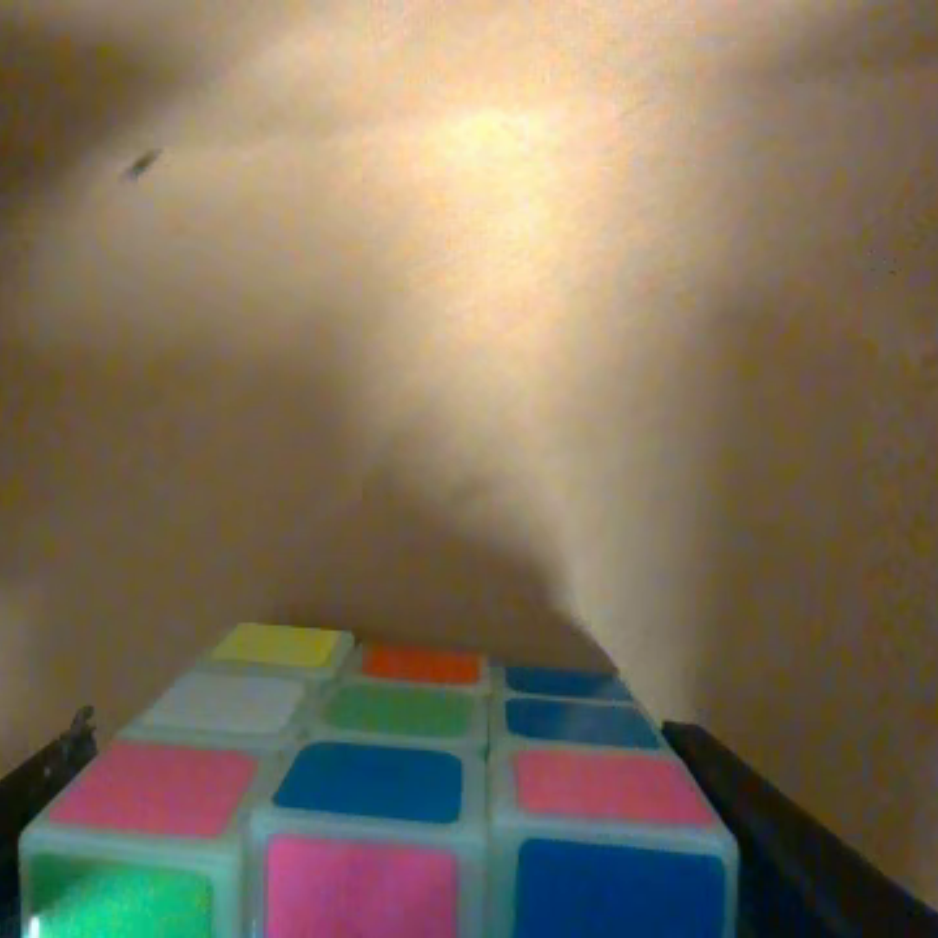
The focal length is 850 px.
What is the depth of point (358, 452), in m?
0.129
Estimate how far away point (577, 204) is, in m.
0.121
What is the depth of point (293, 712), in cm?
9.6
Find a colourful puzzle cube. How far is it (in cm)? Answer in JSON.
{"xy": [134, 845], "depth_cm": 6.8}
